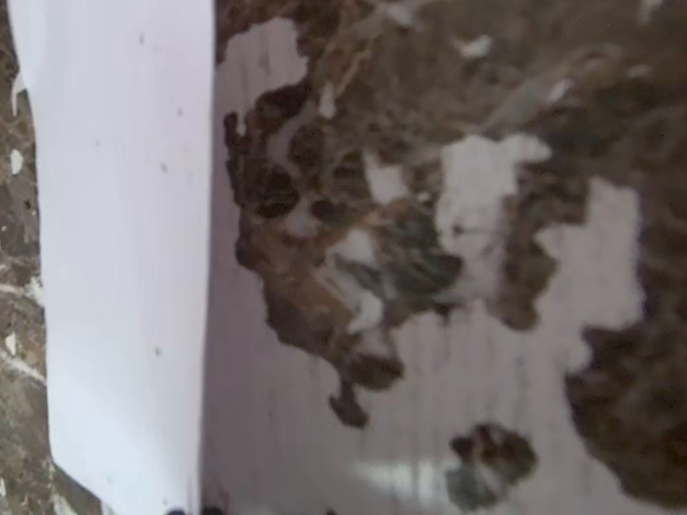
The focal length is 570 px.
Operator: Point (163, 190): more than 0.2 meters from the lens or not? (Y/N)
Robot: N
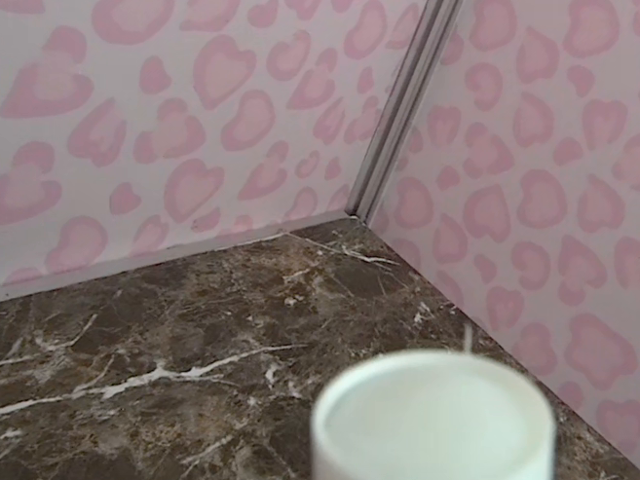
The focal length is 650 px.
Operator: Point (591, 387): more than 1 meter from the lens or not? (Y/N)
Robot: N
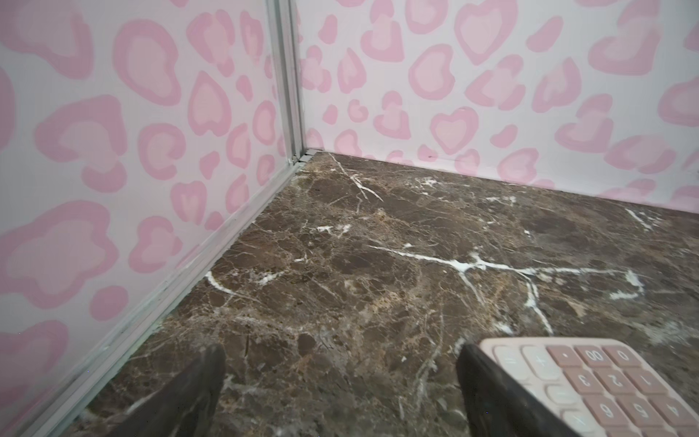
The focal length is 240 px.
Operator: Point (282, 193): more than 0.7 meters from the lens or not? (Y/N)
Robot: N
